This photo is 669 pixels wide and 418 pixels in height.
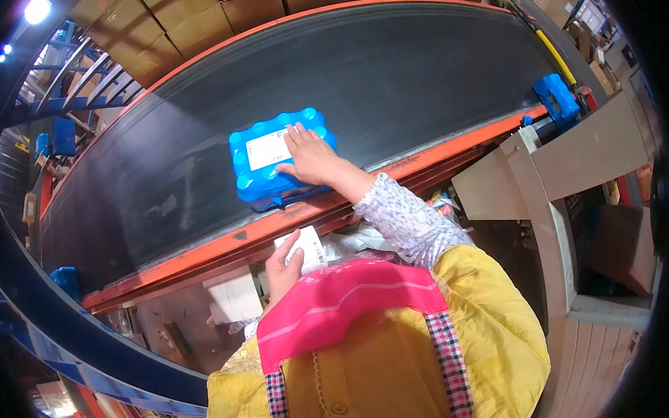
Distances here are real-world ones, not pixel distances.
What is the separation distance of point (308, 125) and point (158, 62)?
91.4cm

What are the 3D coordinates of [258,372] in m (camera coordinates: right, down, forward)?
(-0.086, 0.195, 0.209)

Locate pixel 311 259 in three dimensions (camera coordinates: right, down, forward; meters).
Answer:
(-0.043, 0.096, 0.422)

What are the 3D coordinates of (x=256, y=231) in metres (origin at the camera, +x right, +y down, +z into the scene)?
(-0.212, 0.063, 0.597)

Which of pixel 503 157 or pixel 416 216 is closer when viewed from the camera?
pixel 416 216

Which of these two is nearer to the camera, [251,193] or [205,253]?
[251,193]

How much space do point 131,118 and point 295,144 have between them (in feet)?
3.18

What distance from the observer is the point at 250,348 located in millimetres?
253

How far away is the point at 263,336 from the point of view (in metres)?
0.26

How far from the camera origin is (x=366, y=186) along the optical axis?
39.0 centimetres

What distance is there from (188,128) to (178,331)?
155.3cm

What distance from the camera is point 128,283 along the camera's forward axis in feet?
1.90

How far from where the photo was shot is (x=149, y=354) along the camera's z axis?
39.0 cm

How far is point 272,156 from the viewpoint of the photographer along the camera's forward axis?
474 millimetres

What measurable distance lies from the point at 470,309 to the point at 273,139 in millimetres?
481

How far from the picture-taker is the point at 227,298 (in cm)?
122.4

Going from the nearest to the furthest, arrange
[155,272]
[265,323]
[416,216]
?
[265,323]
[416,216]
[155,272]

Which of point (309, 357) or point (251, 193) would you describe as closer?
point (309, 357)

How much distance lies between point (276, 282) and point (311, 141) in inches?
11.02

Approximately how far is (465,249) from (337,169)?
251 mm

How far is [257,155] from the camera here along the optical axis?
47.7 centimetres

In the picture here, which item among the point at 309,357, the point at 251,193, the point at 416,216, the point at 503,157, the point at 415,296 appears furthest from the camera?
the point at 503,157

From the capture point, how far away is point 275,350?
22.8 centimetres
